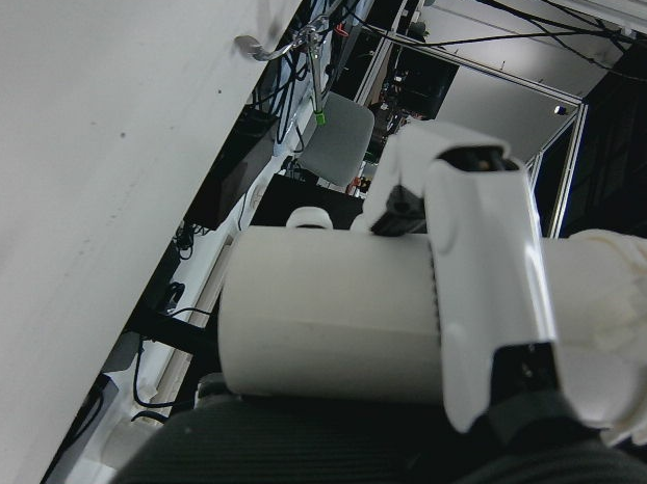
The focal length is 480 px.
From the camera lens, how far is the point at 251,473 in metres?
0.09

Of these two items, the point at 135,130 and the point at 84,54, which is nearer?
the point at 84,54

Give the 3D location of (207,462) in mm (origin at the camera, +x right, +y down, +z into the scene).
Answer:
(-21, 40, 86)

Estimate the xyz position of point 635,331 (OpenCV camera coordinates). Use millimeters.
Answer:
(68, 20, 105)

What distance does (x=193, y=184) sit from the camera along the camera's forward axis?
1.632 ft

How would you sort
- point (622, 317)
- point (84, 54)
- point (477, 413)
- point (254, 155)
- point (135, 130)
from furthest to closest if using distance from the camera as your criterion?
1. point (254, 155)
2. point (135, 130)
3. point (84, 54)
4. point (622, 317)
5. point (477, 413)

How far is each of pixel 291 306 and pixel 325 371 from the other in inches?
0.65

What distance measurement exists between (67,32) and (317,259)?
8.79 inches

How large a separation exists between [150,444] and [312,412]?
0.04m

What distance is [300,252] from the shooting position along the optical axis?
4.79 inches

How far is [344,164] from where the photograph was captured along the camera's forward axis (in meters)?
2.04

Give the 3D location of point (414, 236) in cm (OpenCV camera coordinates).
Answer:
(2.4, -0.1, 12.6)

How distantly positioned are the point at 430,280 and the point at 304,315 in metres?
0.03

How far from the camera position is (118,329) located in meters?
0.45

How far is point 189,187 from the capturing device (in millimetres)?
492

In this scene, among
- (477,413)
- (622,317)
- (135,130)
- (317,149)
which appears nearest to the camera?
(477,413)

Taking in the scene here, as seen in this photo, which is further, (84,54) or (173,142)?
(173,142)

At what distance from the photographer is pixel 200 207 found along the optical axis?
0.61 meters

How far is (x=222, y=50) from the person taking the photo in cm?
44.9

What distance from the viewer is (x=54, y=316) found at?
34.1 cm

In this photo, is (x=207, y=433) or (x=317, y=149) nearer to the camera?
(x=207, y=433)

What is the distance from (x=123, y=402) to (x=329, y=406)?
76.0 cm

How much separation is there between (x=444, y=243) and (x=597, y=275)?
45 mm
